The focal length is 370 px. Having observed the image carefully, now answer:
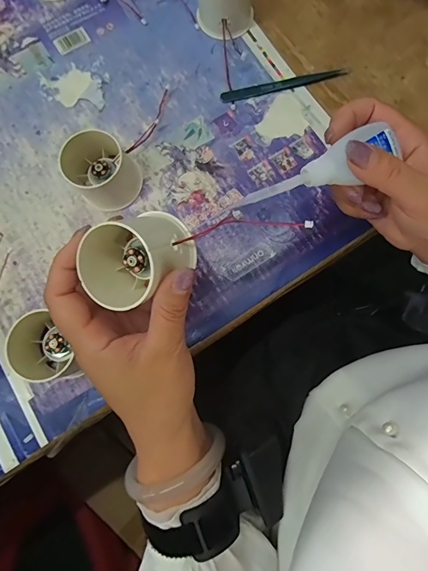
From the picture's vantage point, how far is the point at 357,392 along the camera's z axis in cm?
31.7

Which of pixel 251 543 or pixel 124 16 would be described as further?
pixel 124 16

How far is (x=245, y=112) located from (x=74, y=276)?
0.228m

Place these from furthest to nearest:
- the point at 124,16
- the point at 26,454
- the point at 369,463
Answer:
the point at 124,16 → the point at 26,454 → the point at 369,463

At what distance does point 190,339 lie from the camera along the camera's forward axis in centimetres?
32.2

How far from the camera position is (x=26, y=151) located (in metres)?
0.350

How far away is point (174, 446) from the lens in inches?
9.68

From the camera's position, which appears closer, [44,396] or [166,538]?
[166,538]

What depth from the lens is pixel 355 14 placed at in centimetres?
34.8

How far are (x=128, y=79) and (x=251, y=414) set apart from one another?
0.335m

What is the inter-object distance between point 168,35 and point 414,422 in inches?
15.64

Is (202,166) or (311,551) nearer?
(311,551)

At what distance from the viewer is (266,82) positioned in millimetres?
343

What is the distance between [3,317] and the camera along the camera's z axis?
33.4cm

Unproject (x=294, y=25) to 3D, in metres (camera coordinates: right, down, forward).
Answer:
(0.083, -0.268, 0.349)

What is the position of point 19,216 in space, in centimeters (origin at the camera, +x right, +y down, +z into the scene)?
(-17.4, -6.5, 34.4)

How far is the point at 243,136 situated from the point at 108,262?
18.6 centimetres

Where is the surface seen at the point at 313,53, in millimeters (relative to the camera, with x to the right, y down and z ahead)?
(101, -234, 344)

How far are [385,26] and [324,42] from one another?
70 mm

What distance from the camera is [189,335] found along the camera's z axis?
0.321m

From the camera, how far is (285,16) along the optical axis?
1.150 ft

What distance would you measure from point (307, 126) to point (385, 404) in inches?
9.82

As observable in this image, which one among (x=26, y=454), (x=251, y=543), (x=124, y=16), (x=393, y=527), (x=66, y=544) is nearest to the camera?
(x=393, y=527)
